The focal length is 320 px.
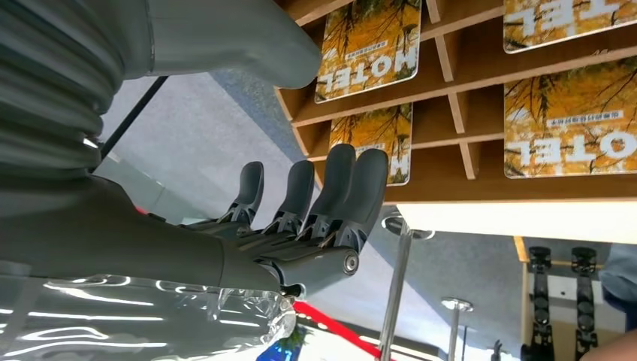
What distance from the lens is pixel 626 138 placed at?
11.5cm

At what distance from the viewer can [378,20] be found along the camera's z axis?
0.14 meters

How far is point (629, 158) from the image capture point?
0.11 m

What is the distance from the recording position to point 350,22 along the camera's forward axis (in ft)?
0.51

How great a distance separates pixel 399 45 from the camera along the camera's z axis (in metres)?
0.14

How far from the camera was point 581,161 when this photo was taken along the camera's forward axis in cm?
12.1

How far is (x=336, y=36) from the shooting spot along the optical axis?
0.16m

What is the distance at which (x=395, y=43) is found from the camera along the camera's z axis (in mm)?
138
